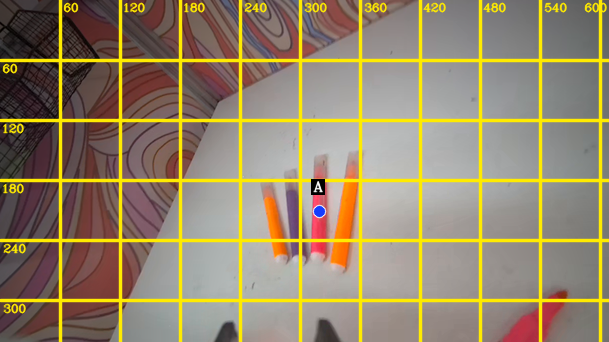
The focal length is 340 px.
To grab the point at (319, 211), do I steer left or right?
Right.
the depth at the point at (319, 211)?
About 15.3 in.
